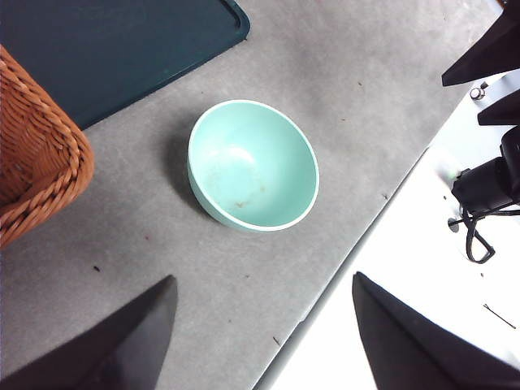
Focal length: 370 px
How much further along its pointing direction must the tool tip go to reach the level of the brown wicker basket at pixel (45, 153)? The gripper's remaining advance to be level with the brown wicker basket at pixel (45, 153) is 14.1 cm.
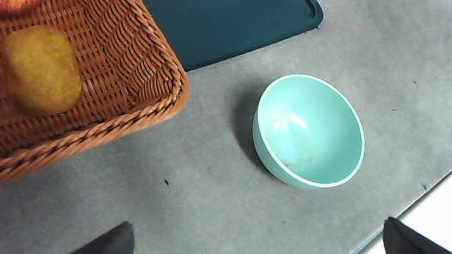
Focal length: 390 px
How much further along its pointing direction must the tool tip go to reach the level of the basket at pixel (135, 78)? The gripper's remaining advance to be level with the basket at pixel (135, 78) is 25.0 cm.
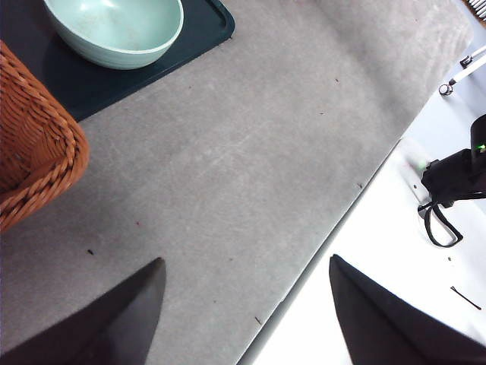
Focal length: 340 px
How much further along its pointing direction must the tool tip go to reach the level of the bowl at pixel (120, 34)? The gripper's remaining advance to be level with the bowl at pixel (120, 34) is 28.6 cm.
